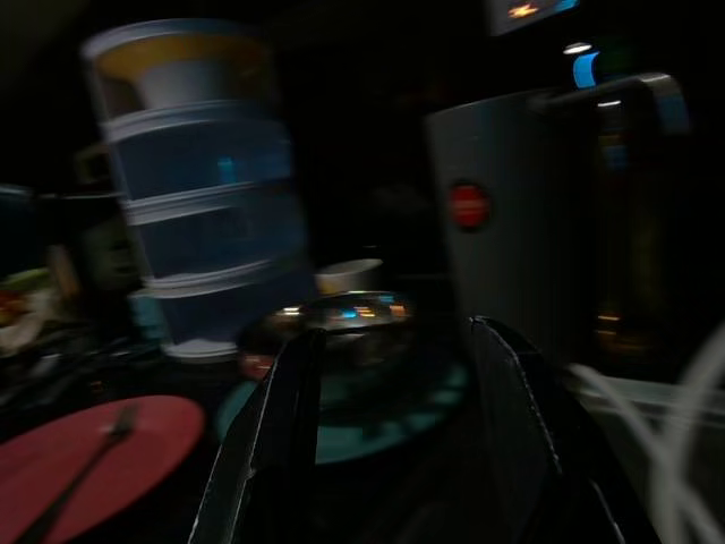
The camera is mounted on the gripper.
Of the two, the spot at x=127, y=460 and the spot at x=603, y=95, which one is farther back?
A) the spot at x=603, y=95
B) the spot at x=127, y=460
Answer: B
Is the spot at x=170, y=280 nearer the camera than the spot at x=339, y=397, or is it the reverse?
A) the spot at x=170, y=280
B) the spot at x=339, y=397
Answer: B
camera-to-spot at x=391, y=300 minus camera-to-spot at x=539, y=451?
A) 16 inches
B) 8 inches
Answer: A
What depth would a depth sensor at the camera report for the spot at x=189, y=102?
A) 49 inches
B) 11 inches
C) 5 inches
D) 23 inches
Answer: D
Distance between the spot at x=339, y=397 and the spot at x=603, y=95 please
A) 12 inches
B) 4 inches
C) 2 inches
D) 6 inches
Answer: A
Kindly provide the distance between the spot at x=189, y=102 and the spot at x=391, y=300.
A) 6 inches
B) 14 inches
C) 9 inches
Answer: B
